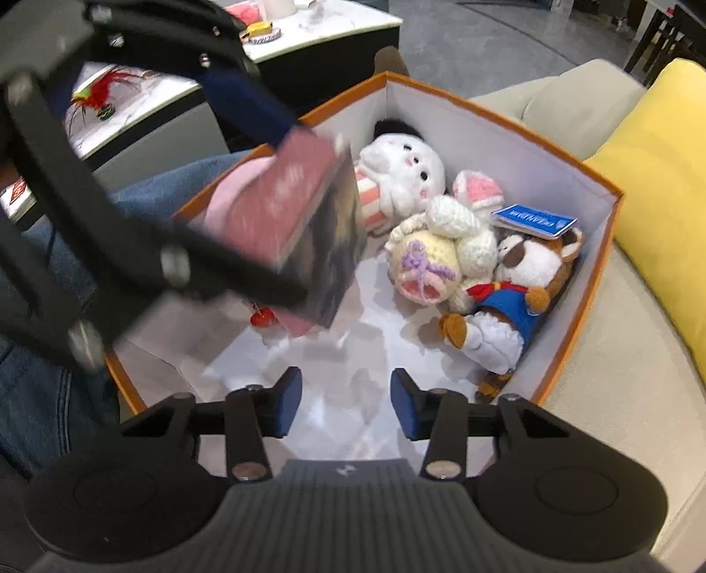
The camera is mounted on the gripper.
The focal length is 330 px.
In this photo, of the spot at <555, 228> and the spot at <432, 373>, the one closer to the camera is the spot at <555, 228>.
In this photo, of the spot at <532, 228> and the spot at <206, 381>, the one closer to the camera is the spot at <532, 228>.
In this photo, of the spot at <460, 31> and the spot at <368, 51>, the one closer to the camera is the spot at <368, 51>.
